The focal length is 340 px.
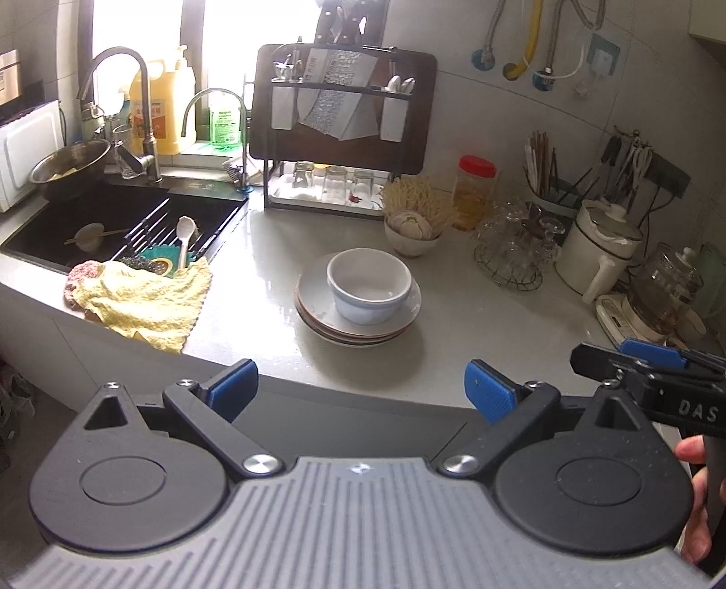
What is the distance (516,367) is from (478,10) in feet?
2.476

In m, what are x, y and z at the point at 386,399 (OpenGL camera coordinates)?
(0.030, -0.154, -0.438)

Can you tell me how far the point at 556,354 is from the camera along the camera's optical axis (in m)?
0.541

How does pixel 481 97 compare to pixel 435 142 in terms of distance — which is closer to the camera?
pixel 481 97

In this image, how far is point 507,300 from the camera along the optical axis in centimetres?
63.6

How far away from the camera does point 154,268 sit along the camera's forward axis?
636 mm

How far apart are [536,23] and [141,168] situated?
100.8 centimetres

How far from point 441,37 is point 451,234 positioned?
48.1 centimetres

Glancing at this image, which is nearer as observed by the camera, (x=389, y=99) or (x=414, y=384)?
(x=414, y=384)

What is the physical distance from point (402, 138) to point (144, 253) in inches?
25.26

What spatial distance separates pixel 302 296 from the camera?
49.0 centimetres

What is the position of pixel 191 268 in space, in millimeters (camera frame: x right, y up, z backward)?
(-320, 30, -576)

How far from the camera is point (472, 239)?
79.1 centimetres

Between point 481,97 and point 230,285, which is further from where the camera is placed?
point 481,97

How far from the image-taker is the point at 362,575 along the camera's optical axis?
34mm

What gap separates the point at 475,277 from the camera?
2.221 feet

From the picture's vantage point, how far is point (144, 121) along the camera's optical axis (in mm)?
675

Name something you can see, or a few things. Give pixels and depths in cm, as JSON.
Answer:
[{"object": "countertop", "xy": [454, 326], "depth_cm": 55.8}, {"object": "faucet", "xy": [147, 106], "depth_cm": 65.4}]
